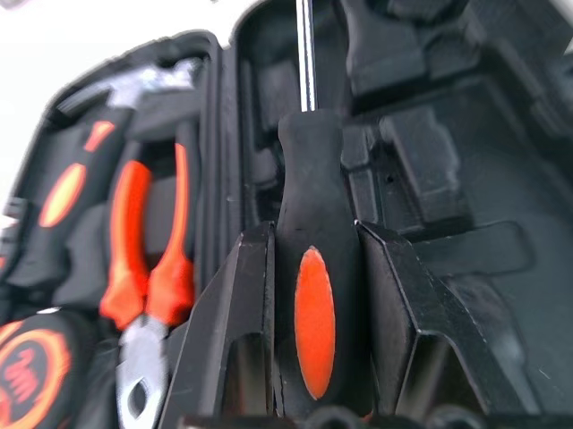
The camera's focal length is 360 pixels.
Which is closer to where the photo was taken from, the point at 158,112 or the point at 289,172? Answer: The closer one is the point at 289,172.
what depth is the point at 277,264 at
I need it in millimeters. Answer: Roughly 79 millimeters.
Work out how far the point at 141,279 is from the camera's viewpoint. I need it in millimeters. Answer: It's roughly 152 millimeters from the lens.
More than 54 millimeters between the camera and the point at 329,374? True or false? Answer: True
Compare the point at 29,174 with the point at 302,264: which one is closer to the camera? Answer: The point at 302,264 is in front.
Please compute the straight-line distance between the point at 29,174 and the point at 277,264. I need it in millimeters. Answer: That's roughly 204 millimeters.
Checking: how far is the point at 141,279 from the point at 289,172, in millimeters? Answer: They're about 96 millimeters apart.
